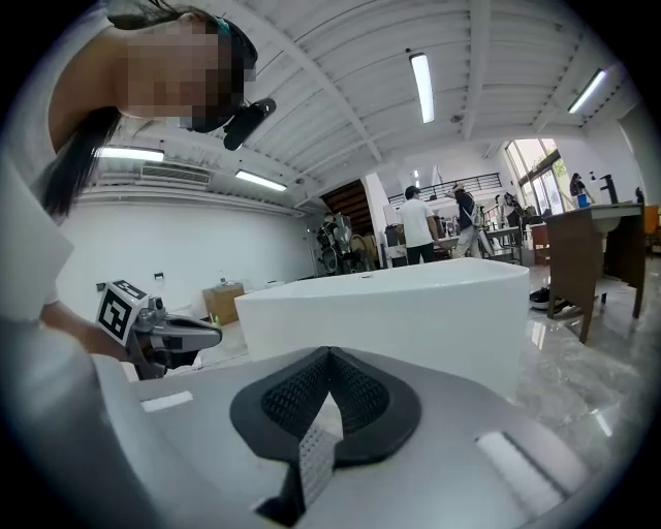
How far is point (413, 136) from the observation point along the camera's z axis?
7.508 feet

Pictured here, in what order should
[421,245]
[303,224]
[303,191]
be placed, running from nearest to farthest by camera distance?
[421,245] → [303,191] → [303,224]

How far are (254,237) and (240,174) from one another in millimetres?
1819

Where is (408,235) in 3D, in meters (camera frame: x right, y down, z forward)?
(1.109, -0.470, 2.081)

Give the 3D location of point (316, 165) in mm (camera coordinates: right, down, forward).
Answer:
(-271, -1936, 2656)

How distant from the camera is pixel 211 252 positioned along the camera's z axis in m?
2.84

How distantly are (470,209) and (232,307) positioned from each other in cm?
396.0

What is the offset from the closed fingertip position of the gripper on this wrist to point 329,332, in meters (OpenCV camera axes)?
(0.004, 0.181, 0.439)

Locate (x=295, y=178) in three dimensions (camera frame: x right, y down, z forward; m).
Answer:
(-0.714, -1.834, 2.907)

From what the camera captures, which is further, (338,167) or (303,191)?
(303,191)

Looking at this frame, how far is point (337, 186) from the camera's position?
364.7 cm

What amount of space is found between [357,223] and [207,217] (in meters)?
4.08

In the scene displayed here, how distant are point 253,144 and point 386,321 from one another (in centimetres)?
300.1

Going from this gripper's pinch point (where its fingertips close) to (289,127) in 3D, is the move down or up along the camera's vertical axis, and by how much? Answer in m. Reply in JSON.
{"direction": "up", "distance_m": 2.163}

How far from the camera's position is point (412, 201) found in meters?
1.99

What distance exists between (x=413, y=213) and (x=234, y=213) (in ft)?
12.49

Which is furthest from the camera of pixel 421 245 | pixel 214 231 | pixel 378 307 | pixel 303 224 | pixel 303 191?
pixel 303 224

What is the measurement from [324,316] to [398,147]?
144.59 inches

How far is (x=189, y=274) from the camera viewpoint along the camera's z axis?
2.43 meters

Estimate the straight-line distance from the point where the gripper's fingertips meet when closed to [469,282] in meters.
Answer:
0.40

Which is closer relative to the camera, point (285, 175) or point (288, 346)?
point (288, 346)

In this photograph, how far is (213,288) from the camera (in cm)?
218.8

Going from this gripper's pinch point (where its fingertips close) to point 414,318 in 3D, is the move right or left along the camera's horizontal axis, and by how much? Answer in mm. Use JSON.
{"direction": "right", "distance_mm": 238}

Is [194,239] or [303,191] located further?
[303,191]

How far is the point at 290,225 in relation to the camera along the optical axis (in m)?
4.85

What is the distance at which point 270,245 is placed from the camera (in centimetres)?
413.4

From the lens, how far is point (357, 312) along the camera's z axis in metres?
0.48
